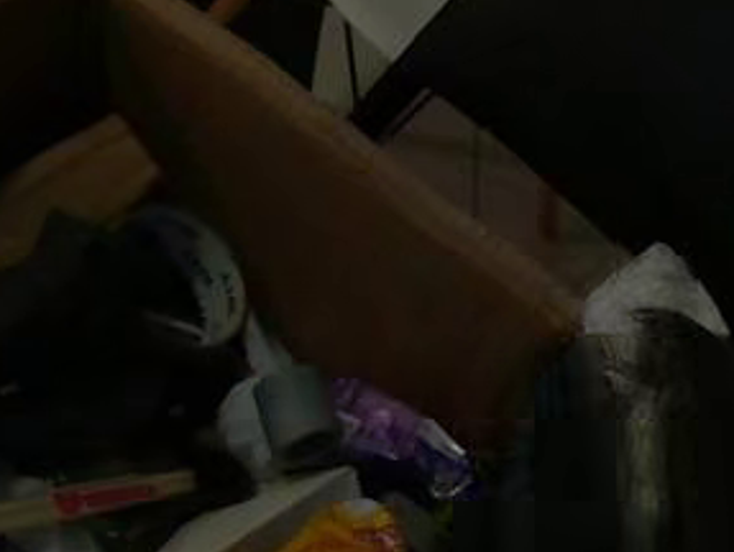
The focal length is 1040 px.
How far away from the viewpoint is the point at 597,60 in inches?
17.06

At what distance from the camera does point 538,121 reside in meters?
0.45

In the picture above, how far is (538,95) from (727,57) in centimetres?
8.4

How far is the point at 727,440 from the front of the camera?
77 millimetres

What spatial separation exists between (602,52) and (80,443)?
25.2 centimetres

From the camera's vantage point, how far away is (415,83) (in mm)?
492

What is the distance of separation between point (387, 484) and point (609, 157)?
16.5 cm

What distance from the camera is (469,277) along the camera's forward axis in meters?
0.41

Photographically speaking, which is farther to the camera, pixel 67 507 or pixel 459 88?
pixel 459 88

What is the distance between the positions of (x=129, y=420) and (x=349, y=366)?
0.13 m

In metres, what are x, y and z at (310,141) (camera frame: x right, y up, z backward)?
(-0.021, 0.053, -0.416)

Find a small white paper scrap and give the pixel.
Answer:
(643, 287)

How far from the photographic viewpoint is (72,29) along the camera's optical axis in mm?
443

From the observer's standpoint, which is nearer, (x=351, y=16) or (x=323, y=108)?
(x=323, y=108)

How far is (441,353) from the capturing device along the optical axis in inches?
17.08

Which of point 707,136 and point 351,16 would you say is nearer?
point 707,136

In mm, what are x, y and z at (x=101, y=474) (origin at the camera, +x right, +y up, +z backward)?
(-83, -62, -356)

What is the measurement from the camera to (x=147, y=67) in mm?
448
